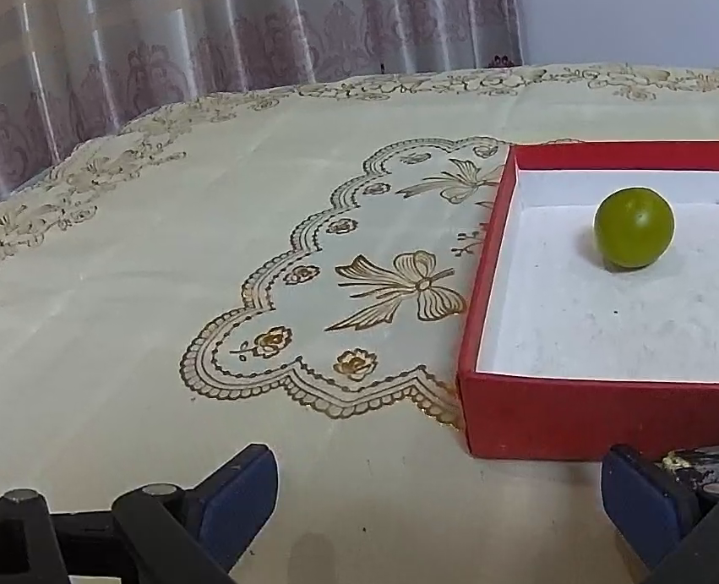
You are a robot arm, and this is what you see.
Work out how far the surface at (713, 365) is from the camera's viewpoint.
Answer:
19.4 cm
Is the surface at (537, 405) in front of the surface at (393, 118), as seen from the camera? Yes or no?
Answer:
yes
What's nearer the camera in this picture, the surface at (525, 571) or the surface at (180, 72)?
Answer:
the surface at (525, 571)
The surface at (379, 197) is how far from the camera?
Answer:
37.9 cm
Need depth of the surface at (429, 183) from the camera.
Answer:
38.1 cm
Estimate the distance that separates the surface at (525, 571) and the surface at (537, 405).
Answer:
4.6 cm
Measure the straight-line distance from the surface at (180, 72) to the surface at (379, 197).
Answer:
63.2 cm
